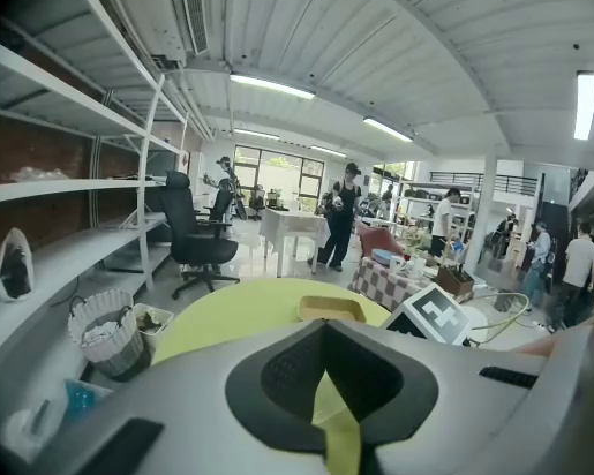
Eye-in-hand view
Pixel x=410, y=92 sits 1.9 metres from the camera.
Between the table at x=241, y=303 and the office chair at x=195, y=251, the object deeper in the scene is the office chair.
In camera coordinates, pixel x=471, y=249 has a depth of 2.7 metres.
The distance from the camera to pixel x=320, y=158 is 5.4 metres.
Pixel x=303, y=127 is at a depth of 4.4 metres.
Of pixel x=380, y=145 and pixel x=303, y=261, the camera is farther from pixel x=380, y=145.
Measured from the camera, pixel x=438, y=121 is 2.3 metres away.
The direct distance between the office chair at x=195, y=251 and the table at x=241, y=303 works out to 1.3 metres.
